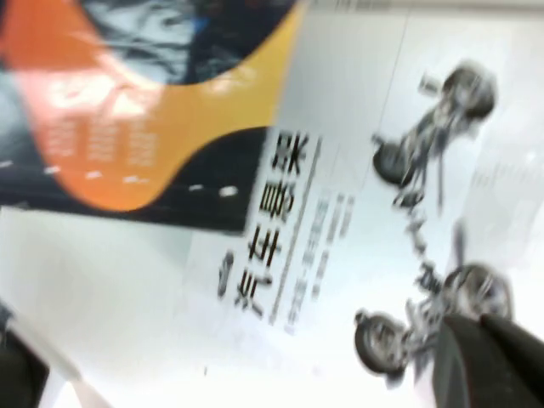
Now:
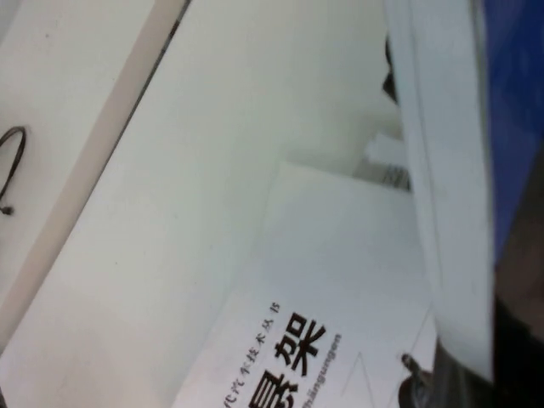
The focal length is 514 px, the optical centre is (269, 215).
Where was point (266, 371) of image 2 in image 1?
[267, 183]
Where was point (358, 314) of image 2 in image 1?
[332, 118]
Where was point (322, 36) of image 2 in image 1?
out of view
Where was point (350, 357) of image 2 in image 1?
[332, 150]
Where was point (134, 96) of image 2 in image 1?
out of view
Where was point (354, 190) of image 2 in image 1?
[311, 23]
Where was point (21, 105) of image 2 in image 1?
out of view
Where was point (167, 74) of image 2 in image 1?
out of view
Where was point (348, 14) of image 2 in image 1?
out of view
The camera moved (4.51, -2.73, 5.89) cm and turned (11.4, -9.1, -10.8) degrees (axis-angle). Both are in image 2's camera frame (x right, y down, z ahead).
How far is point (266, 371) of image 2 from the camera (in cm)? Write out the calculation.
In image 1: (267, 183)
Lens distortion: small
Corrected for the turn = (267, 183) rotated by (-11.4, 9.1, 10.8) degrees = (346, 294)
Shift in x = 346 - 266 = 80 px
Pixels from centre = 346 - 269 = 77 px
Depth = (focal length * move right - pixels from centre * move ahead) / shift = (514 * 4.51 - 77 * 5.89) / 80 = (2318.14 - 453.53) / 80 = 1864.61 / 80 = 23.3 cm
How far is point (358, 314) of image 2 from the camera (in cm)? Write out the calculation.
In image 1: (332, 118)
Lens distortion: small
Corrected for the turn = (332, 118) rotated by (-11.4, 9.1, 10.8) degrees = (423, 241)
Shift in y = 241 - 314 = -73 px
Pixels from centre = 241 - 215 = 26 px
Depth = (focal length * move down - pixels from centre * move ahead) / shift = (514 * (-2.73) - 26 * 5.89) / (-73) = (-1403.22 - 153.14) / (-73) = -1556.36 / (-73) = 21.3 cm
